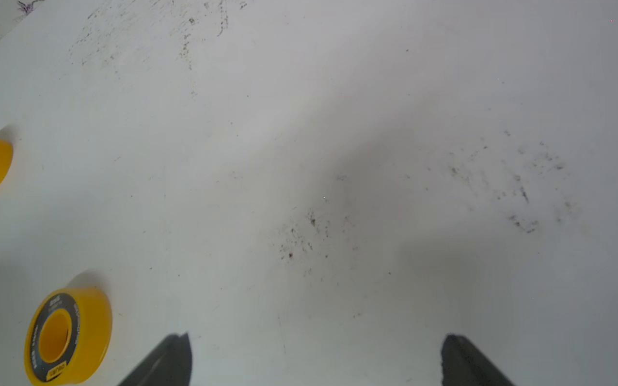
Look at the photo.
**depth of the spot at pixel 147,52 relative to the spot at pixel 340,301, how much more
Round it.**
12 centimeters

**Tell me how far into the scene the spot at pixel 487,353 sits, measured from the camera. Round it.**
14 centimeters

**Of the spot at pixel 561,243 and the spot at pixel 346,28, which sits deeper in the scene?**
the spot at pixel 346,28

